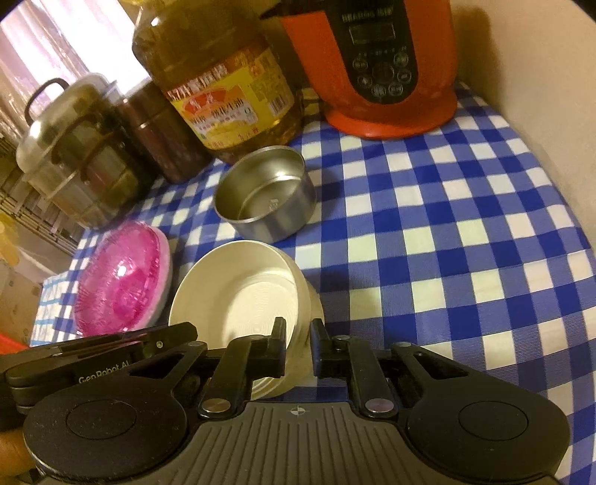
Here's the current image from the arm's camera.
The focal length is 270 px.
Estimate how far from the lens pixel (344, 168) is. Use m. About 0.327 m
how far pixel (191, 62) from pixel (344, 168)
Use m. About 0.235 m
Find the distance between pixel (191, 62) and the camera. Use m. About 0.256 m
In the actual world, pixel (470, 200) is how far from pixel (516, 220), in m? About 0.055 m
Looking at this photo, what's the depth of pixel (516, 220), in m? About 0.210 m
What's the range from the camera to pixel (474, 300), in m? About 0.196 m
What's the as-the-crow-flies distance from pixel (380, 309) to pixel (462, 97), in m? About 0.353 m
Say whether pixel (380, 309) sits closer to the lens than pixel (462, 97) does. Yes
